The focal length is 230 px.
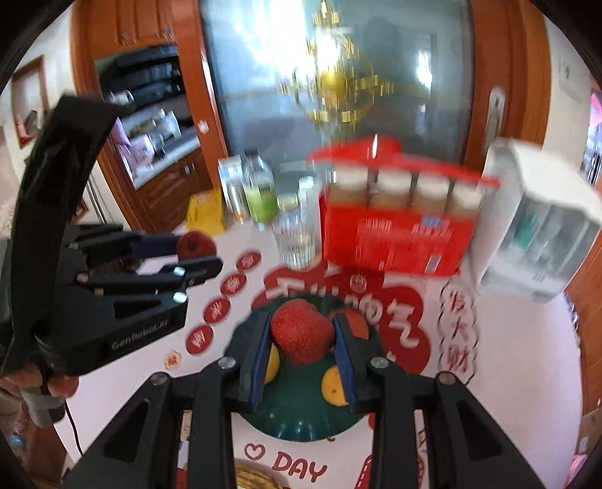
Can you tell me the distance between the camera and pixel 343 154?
326 millimetres

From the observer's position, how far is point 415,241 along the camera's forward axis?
13.85 inches

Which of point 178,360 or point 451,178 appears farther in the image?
point 178,360

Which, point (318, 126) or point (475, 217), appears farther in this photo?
point (318, 126)

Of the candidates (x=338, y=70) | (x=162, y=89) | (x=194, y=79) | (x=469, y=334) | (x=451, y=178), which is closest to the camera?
(x=451, y=178)

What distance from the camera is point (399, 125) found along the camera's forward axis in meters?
0.391

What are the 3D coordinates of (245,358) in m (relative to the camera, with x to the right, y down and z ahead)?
(-0.021, 0.037, 0.078)

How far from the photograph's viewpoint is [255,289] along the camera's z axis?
439 millimetres

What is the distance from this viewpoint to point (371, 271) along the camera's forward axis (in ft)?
1.445

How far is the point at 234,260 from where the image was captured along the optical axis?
0.501 metres

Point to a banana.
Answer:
[256,478]

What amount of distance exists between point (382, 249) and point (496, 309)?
0.282 m

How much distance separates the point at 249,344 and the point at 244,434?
0.914ft

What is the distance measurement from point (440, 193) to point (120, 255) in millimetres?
396

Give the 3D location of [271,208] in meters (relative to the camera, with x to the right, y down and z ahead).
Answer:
(-0.073, -0.121, 0.534)

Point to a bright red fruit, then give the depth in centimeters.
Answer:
[301, 332], 9.8 centimeters

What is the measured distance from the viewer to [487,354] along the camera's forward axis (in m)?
0.277

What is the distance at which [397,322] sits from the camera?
1.171 ft

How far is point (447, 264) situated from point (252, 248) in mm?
418
